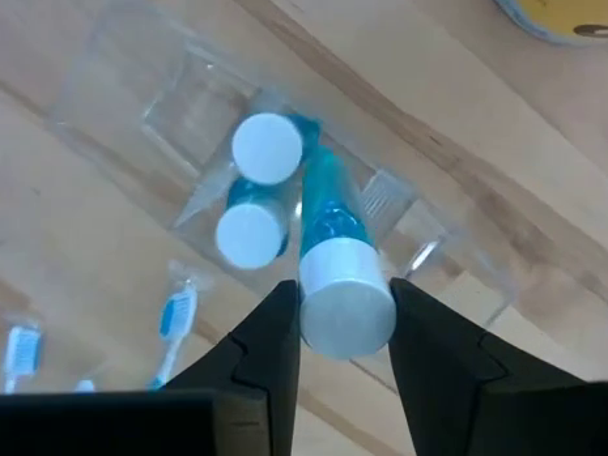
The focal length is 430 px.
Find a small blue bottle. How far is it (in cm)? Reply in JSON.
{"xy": [348, 310], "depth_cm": 9.2}
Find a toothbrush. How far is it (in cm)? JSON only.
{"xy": [22, 337], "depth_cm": 25.3}
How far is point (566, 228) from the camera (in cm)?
23.6
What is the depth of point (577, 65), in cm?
21.6
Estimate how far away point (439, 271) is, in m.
0.243
